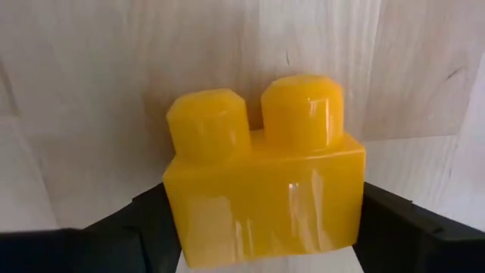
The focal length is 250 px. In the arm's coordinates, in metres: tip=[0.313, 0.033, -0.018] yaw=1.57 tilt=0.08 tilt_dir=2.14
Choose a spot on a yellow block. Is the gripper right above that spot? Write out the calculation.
Yellow block: at (264, 174)
Going straight down, the gripper lands at: (266, 179)
Offset right in the picture ≈ -0.006 m
Offset up in the picture ≈ 0.019 m
Picture right, in the arm's axes = (cos(yaw), sin(yaw)) = (cos(1.57), sin(1.57)) = (0.001, 1.000)
Picture up, in the arm's axes = (-sin(yaw), cos(yaw)) = (-1.000, 0.001)
Move = offset right * picture right + offset up * picture up = -0.006 * (0.001, 1.000) + 0.019 * (-1.000, 0.001) = (-0.019, -0.006) m
Goal = tip + move = (0.313, 0.033) + (-0.019, -0.006) = (0.294, 0.027) m
Distance to move = sqrt((-0.019)^2 + (-0.006)^2) = 0.01992 m
Lined up (within 0.02 m)? 0.01992 < 0.02, so yes
